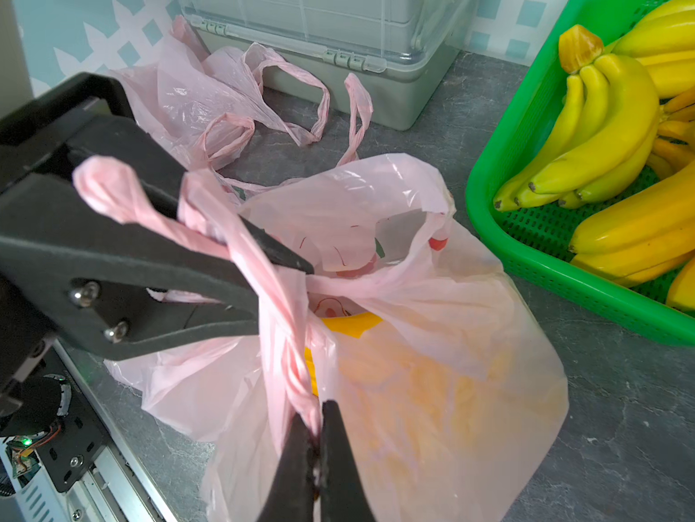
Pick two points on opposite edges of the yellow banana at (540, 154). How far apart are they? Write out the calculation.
Actual size ~ 15.9 cm
Edge pixels: (506, 211), (583, 85)
Apparent size = sqrt((583 - 506)**2 + (211 - 85)**2) = 148 px
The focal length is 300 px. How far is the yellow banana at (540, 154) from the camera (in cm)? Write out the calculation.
Depth = focal length * actual size / apparent size = 300 * 15.9 / 148 = 32.2 cm
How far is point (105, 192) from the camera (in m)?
0.083
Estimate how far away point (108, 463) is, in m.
0.354
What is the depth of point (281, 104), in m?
0.516
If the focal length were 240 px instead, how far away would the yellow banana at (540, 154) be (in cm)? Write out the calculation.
Depth = focal length * actual size / apparent size = 240 * 15.9 / 148 = 25.8 cm
